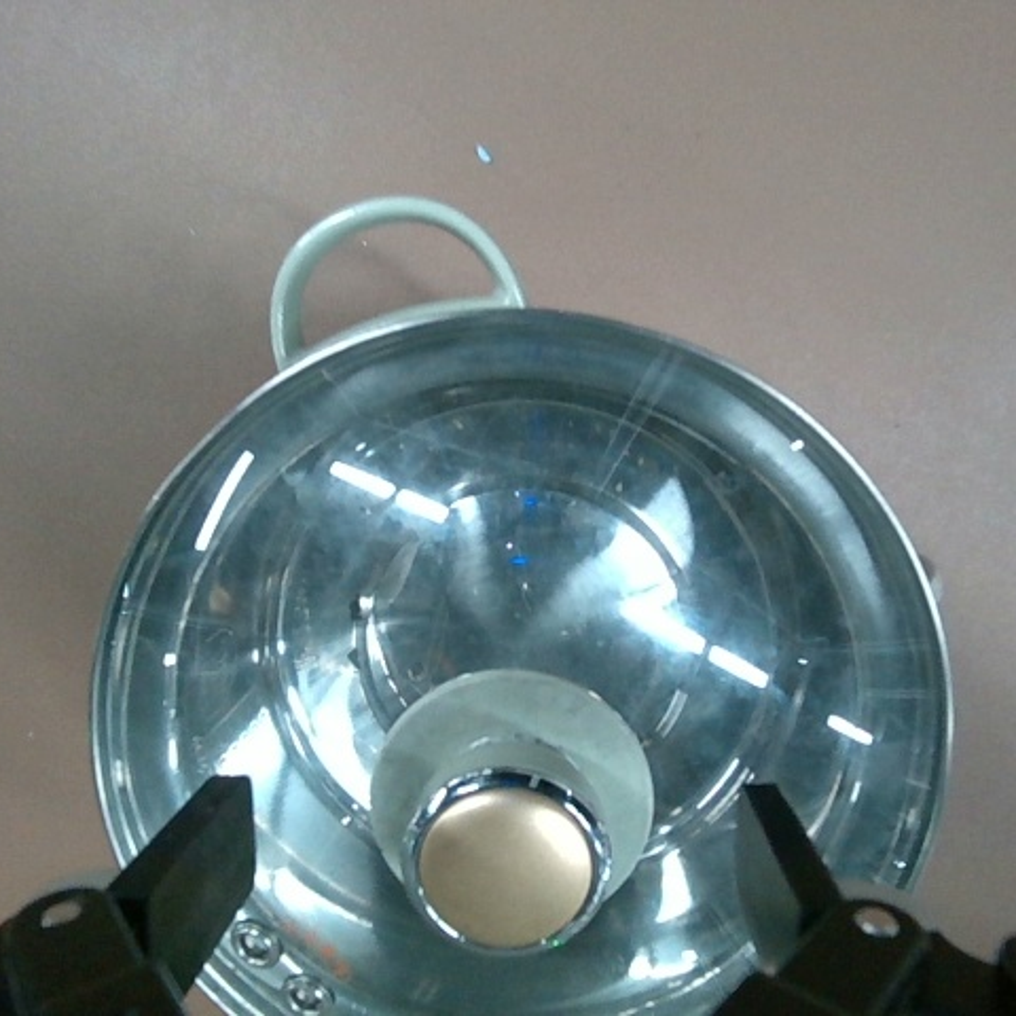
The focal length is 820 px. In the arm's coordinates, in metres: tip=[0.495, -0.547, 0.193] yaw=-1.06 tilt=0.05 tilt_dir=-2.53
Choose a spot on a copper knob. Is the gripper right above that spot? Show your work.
Copper knob: pixel (511, 851)
Going straight down, the gripper lands at: (500, 793)
Offset right in the picture ≈ 0.003 m
Offset up in the picture ≈ -0.013 m
Picture right, in the arm's axes = (cos(yaw), sin(yaw)) = (cos(-1.06), sin(-1.06)) = (0.489, -0.872)
Picture up, in the arm's axes = (-sin(yaw), cos(yaw)) = (0.872, 0.489)
Move = offset right × picture right + offset up × picture up = 0.003 × (0.489, -0.872) + (-0.013) × (0.872, 0.489) = (-0.010, -0.009) m
Target = tip + move = (0.495, -0.547) + (-0.010, -0.009) = (0.485, -0.556) m
Length of the move = √((-0.010)² + (-0.009)²) = 0.013 m
Lined up (within 0.02 m)? 0.013 < 0.02, so yes
